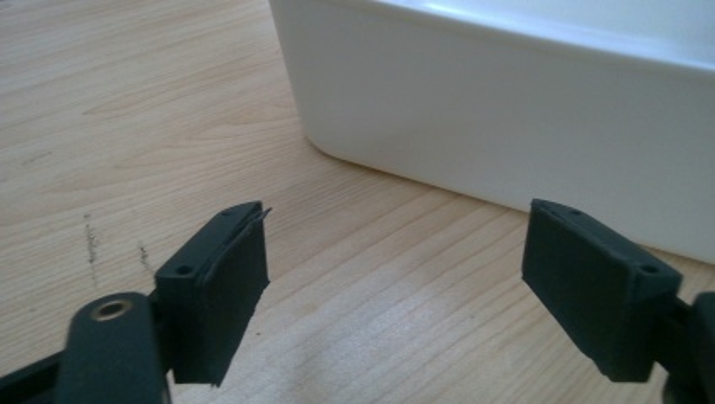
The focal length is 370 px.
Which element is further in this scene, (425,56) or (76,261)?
(76,261)

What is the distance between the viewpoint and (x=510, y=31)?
0.11m

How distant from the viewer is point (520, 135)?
0.14 meters

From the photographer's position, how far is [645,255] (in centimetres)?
7.1

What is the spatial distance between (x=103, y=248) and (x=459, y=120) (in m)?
0.17

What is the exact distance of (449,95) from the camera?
0.14 meters

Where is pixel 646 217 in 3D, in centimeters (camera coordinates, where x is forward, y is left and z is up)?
(14.8, -11.8, -0.7)

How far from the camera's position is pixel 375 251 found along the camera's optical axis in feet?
0.55

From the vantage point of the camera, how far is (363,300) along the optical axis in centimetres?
15.4

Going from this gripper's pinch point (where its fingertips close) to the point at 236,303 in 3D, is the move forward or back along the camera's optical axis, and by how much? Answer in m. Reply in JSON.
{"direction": "back", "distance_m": 0.034}

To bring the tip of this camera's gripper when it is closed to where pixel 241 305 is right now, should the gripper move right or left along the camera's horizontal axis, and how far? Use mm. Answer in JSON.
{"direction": "left", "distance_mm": 35}

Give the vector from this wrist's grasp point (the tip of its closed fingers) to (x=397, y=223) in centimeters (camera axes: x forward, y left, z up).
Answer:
(6.2, -0.9, -0.3)

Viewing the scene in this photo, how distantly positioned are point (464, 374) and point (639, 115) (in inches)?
4.28

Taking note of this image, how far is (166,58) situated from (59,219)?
5.28 inches

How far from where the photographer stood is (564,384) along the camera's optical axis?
135 millimetres

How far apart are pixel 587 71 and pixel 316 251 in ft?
0.40

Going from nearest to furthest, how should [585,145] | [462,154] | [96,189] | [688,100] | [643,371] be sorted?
[643,371] → [688,100] → [585,145] → [462,154] → [96,189]

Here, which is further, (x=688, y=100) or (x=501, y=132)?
(x=501, y=132)

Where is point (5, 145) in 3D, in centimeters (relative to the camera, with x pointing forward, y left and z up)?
(20.6, 19.9, 3.2)

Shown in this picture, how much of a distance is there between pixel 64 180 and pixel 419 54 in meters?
0.19

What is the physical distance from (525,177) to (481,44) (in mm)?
63

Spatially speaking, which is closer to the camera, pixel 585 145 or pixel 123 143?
pixel 585 145

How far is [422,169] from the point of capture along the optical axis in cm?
17.6

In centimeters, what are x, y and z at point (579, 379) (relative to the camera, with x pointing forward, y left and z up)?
(13.6, -8.3, -6.7)

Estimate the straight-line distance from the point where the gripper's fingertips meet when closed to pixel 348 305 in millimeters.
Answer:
55

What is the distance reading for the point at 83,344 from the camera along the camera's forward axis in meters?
0.06

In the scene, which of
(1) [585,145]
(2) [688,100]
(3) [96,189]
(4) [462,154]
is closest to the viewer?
(2) [688,100]
